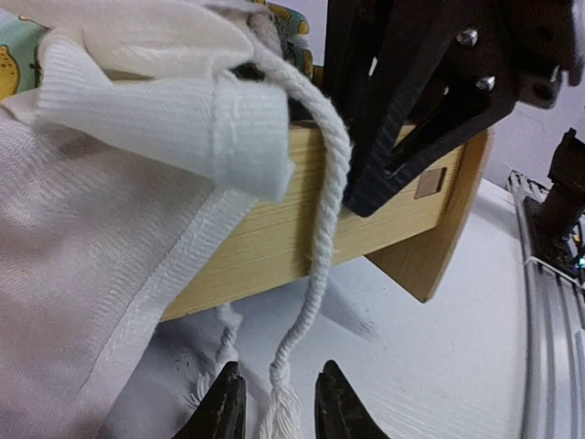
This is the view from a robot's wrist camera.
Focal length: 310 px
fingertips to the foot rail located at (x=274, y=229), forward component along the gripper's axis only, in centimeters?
1.5

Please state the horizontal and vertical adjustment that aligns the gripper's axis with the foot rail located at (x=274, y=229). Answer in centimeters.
left 0.2; up 4.7

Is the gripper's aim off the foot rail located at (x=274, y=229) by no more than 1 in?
No

